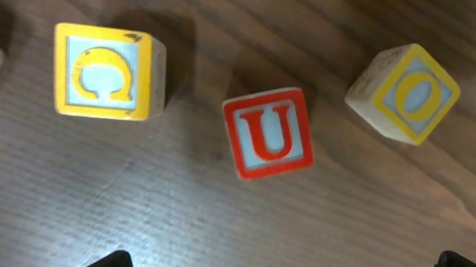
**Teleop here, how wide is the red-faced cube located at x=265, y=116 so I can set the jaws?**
3.0 centimetres

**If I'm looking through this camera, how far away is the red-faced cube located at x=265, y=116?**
12.2 centimetres

